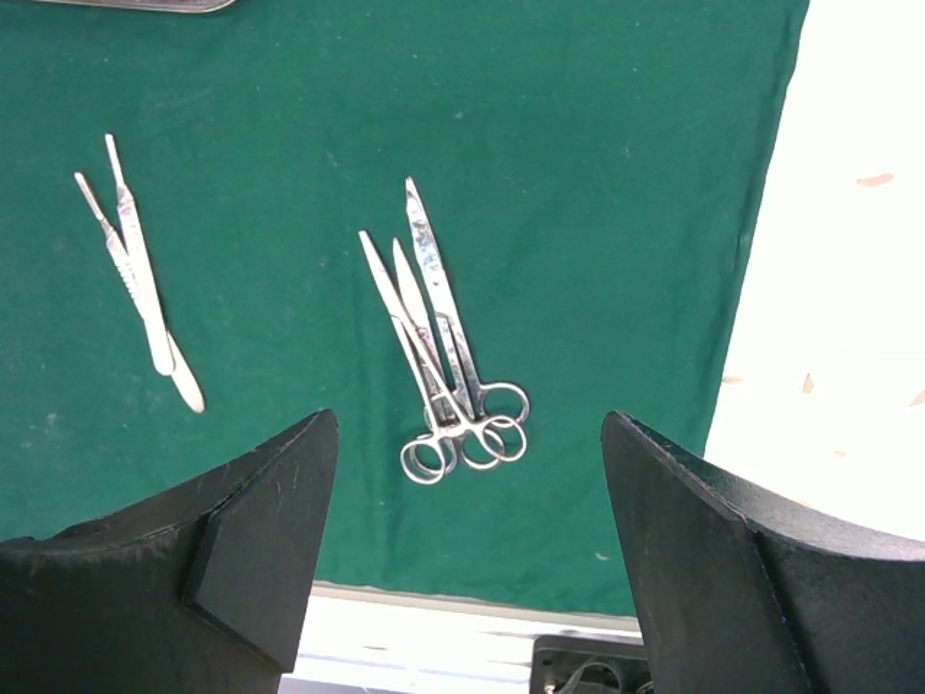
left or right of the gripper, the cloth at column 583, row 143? Easy: right.
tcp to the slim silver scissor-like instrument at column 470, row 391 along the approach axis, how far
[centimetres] Approximately 9.4 centimetres.
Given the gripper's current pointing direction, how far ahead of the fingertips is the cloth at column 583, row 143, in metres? 0.138 metres more.
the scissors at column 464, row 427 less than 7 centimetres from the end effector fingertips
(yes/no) no
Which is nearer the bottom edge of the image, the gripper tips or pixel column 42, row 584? Pixel column 42, row 584 is nearer the bottom of the image than the gripper tips.
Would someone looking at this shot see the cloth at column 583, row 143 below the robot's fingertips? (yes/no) No.
